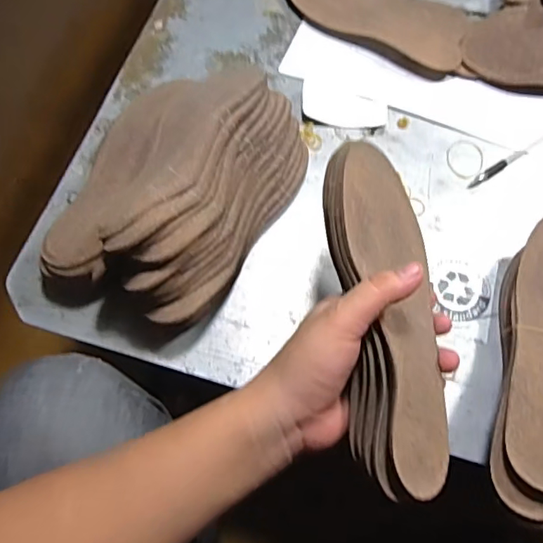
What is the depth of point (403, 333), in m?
0.370
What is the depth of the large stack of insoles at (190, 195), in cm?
48.9
